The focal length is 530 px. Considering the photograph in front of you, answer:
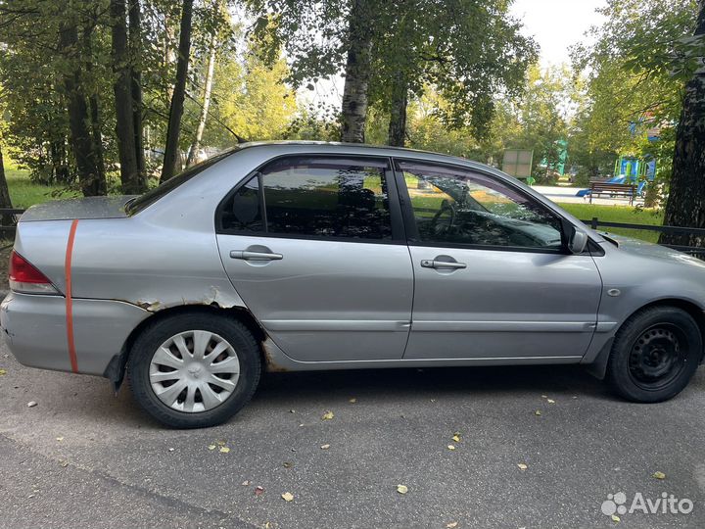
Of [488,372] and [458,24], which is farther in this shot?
[458,24]

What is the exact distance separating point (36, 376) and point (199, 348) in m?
1.71

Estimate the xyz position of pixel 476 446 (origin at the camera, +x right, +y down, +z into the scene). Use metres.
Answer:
(0.75, 1.09, 3.19)

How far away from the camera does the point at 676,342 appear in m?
3.86

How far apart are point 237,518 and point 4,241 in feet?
19.4

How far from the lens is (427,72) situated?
11.3m

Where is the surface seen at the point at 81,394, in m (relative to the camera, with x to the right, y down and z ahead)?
(-1.89, 0.90, 3.69)

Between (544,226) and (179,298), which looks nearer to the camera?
(179,298)

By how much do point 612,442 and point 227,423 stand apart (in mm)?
2415

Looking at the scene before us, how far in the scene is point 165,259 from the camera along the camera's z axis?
3.03 m

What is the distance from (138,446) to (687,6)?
14292 mm

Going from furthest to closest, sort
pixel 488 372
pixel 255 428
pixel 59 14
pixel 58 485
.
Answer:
1. pixel 59 14
2. pixel 488 372
3. pixel 255 428
4. pixel 58 485

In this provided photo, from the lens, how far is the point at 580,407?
3783mm

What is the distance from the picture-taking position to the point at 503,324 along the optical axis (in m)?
3.54

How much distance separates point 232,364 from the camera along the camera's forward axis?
10.5 ft

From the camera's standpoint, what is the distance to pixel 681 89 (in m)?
9.36

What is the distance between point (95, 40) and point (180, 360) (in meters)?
7.11

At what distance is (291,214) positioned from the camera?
3.28 m

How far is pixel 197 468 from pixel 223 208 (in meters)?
1.47

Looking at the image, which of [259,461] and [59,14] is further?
[59,14]

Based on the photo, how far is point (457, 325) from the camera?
3.47 meters

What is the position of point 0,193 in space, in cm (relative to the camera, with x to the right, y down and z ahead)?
(-491, -99, 738)

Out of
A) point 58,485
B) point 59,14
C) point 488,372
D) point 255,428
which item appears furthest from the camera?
point 59,14
